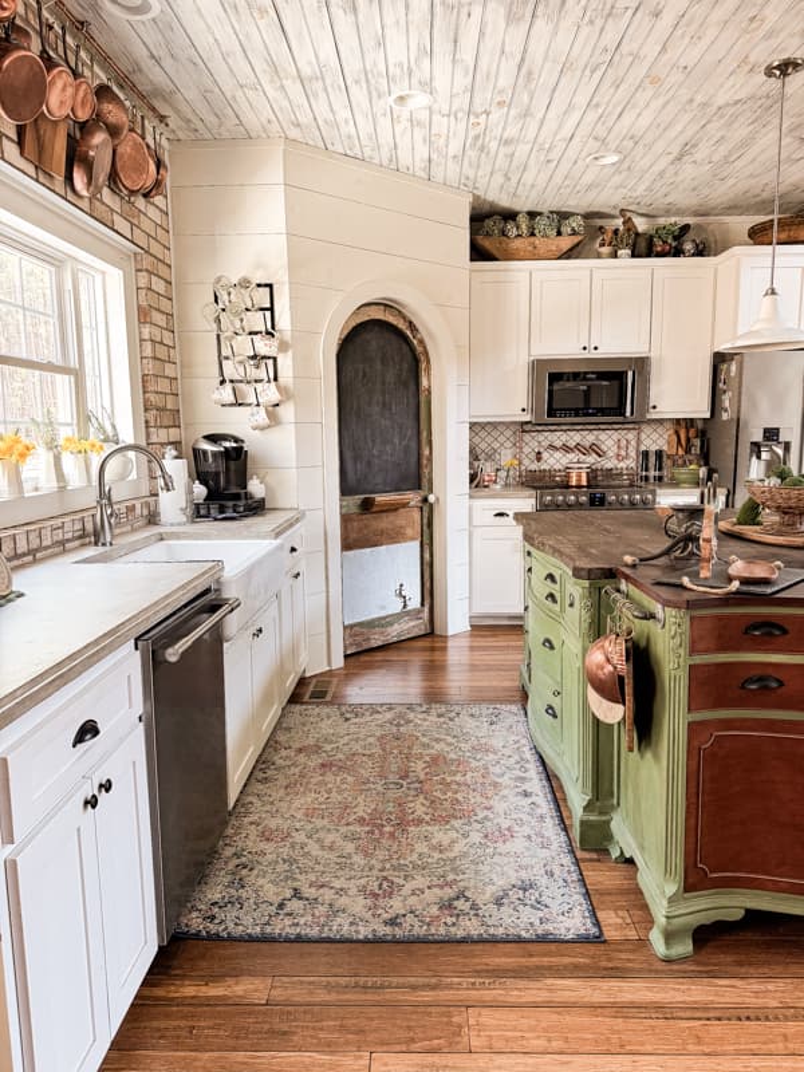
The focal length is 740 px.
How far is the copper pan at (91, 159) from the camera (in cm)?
275.0
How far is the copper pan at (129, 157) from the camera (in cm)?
310.7
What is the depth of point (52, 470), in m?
2.75
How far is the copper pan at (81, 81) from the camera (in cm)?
262.5
